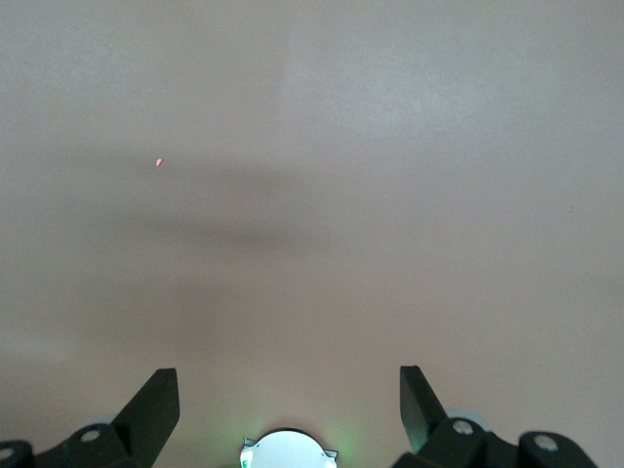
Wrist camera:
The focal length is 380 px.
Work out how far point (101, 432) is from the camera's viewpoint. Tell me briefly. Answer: Estimated at 10.5cm.
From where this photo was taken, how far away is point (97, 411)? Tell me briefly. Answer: It's 73.3cm away.
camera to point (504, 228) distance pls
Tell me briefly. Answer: Around 59.5cm.
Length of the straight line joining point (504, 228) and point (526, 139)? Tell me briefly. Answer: approx 13.8cm
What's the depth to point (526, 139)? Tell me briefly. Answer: Depth: 55.6cm.
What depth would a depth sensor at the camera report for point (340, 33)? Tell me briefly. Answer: Approximately 52.6cm.
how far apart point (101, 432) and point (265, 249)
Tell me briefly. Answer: Estimated: 51.8cm.
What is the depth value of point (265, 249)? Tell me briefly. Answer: Around 62.2cm.
